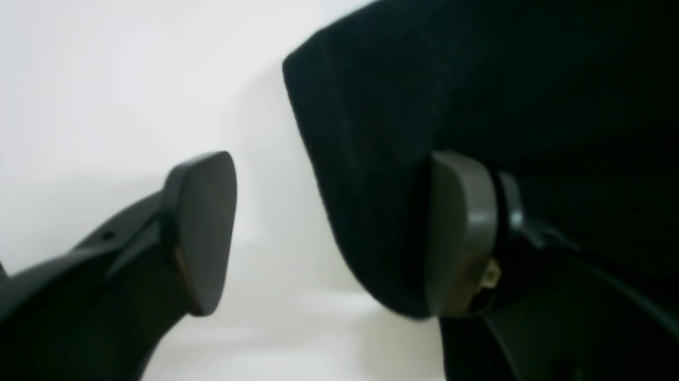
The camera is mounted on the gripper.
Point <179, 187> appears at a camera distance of 8.6 cm.
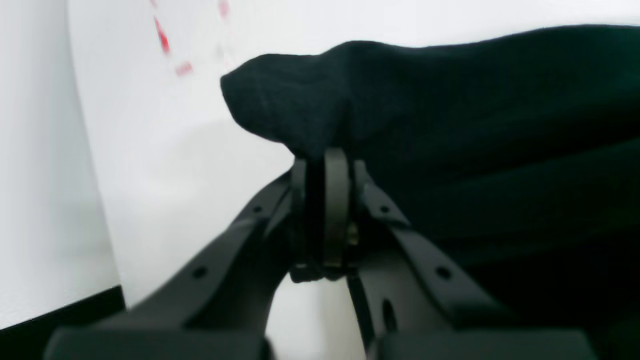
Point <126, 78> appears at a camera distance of 29.4 cm.
